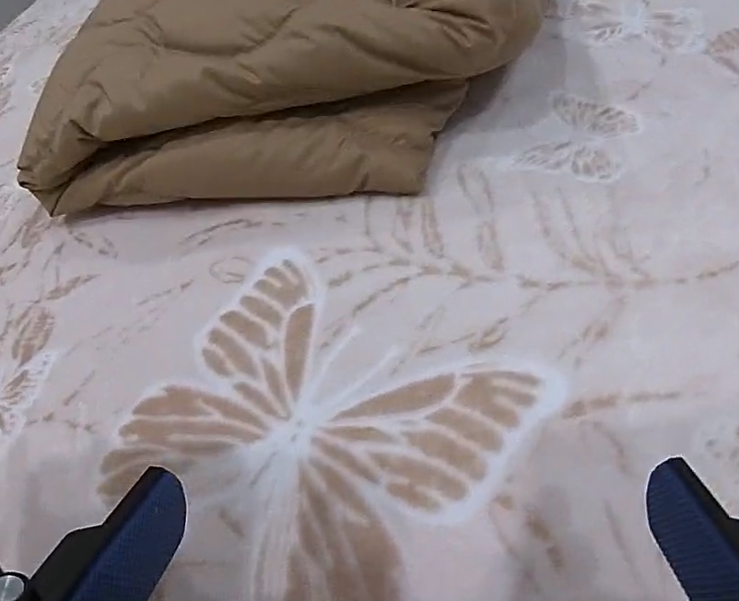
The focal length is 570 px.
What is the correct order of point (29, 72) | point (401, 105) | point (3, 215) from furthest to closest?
point (29, 72) → point (3, 215) → point (401, 105)

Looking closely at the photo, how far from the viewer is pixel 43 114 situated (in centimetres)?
24.7

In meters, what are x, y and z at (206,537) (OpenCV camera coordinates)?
(-0.051, 0.073, 0.160)

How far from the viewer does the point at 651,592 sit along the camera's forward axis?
4.89 inches

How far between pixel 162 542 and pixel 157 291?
0.500 feet

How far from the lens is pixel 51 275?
10.16 inches

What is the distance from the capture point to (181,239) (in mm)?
254

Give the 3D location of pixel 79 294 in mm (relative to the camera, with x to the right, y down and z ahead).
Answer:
(-137, -3, 244)

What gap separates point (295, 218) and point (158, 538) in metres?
0.171

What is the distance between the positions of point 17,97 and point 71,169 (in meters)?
0.309

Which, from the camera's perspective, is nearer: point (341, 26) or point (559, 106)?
point (341, 26)

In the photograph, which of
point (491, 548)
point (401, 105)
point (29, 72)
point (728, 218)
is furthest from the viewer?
point (29, 72)

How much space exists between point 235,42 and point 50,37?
53.7cm

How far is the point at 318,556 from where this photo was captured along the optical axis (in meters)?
0.151

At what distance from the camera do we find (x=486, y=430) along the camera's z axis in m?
0.165

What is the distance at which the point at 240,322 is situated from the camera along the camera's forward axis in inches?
8.34

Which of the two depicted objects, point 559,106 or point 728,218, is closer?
point 728,218

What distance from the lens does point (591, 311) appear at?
0.604 ft

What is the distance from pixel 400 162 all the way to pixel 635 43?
0.194m

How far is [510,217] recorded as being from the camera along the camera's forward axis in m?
0.221

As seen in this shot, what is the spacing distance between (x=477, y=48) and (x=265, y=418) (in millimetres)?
163

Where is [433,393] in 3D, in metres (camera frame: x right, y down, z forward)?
(0.020, 0.029, 0.177)
